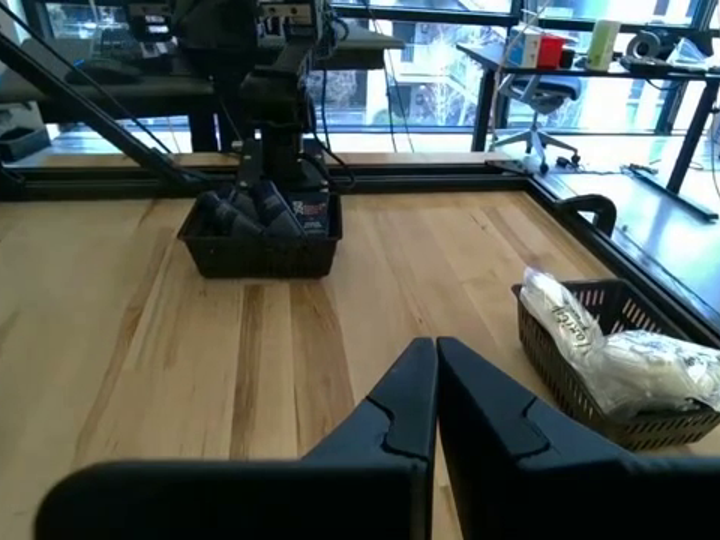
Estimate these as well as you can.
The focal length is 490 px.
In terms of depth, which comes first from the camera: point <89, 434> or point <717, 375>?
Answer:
Point <717, 375>.
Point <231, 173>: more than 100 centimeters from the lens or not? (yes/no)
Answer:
No.
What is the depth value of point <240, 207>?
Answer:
52.5 centimeters.
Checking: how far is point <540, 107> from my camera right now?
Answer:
305.7 centimeters.
